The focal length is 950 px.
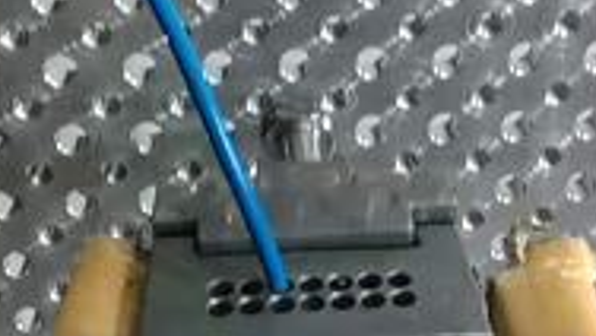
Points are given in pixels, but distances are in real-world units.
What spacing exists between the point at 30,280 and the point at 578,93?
0.532ft

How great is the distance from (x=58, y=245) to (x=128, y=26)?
0.231 feet

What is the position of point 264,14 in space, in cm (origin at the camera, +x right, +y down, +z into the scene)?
(-0.8, -3.9, 23.8)

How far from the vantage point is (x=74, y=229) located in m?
0.269

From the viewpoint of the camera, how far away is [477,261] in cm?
28.2

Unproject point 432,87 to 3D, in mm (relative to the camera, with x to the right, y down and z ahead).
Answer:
(36, -21, 250)

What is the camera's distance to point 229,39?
0.241 metres

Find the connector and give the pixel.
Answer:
(315, 290)

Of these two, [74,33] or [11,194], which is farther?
[11,194]

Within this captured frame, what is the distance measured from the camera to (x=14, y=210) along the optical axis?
0.266 meters

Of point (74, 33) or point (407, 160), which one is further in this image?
point (407, 160)

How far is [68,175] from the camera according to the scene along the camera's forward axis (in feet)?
0.851

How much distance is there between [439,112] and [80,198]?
101 millimetres

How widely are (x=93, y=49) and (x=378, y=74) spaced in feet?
0.240

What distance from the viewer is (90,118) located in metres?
0.251

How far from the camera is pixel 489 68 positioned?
24.8 centimetres

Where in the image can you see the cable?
(160,7)

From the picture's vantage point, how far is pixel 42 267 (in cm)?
27.5
